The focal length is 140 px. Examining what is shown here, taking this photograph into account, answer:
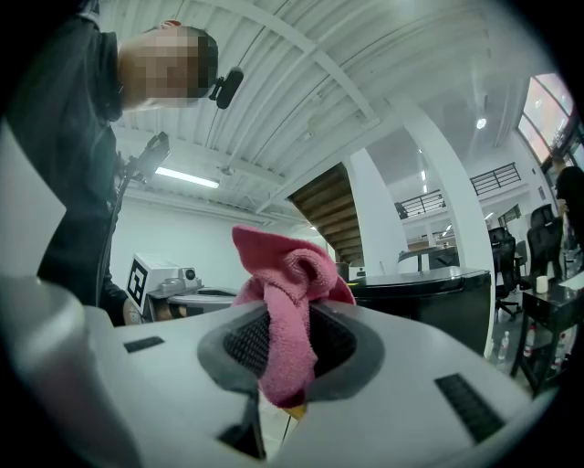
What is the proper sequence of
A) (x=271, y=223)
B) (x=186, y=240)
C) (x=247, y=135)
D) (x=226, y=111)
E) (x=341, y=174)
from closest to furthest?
1. (x=226, y=111)
2. (x=247, y=135)
3. (x=341, y=174)
4. (x=186, y=240)
5. (x=271, y=223)

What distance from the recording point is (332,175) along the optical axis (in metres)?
2.077

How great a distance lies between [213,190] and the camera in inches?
101.33

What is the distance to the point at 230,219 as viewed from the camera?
3.252m

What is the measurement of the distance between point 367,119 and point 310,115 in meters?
0.653

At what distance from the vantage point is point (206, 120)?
3.990ft

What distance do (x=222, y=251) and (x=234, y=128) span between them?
8.281 feet

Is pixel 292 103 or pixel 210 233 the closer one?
pixel 292 103

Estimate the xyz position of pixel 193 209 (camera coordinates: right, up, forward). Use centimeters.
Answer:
(-215.6, 48.0, 266.2)

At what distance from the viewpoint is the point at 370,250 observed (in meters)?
1.346

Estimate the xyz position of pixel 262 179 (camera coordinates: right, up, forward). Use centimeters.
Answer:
(-47.8, 85.7, 217.0)

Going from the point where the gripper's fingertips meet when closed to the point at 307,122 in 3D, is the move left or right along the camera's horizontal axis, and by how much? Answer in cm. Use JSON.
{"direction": "right", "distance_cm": 19.9}

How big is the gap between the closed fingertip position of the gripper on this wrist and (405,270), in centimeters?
170.3

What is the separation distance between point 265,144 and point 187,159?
3.995 feet

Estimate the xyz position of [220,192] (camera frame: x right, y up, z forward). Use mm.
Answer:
(-1499, 826, 2666)

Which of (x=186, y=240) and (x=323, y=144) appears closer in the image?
(x=323, y=144)

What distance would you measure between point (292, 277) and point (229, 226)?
3.465 m

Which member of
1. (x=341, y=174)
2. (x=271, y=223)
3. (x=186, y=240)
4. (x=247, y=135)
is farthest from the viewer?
(x=271, y=223)

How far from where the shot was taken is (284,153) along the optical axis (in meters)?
1.884

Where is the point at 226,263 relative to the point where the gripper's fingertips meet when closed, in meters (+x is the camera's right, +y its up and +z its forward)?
(-1.498, -0.699, 2.888)

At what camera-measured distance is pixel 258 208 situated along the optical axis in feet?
9.802

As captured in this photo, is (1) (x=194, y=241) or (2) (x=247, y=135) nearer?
(2) (x=247, y=135)

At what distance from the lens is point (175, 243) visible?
2378mm

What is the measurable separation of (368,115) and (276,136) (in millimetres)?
1132

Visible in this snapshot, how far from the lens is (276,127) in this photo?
1465 millimetres

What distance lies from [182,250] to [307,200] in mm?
2835

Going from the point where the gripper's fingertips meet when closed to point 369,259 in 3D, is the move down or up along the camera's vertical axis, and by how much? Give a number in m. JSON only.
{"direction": "down", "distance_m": 0.243}
